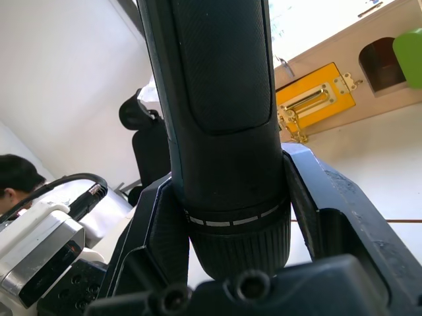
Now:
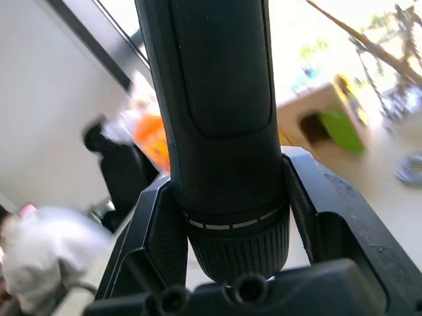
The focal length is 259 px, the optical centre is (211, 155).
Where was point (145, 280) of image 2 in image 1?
on the gripper
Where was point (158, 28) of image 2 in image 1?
on the gripper
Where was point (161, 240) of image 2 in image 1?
on the gripper
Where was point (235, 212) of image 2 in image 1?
on the gripper
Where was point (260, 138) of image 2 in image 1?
on the gripper
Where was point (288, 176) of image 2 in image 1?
on the gripper
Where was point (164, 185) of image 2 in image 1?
on the gripper
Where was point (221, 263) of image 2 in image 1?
on the gripper
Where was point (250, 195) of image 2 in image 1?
on the gripper
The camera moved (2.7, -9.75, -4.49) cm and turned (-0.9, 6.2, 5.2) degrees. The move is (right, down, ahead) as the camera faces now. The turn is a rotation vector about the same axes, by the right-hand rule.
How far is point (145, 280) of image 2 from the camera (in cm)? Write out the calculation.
In image 1: it moves with the camera, so can't triangulate
Estimated depth ~ 6.3 cm
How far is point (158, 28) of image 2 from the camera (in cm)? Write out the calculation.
In image 1: it moves with the camera, so can't triangulate
Estimated depth ~ 6.0 cm
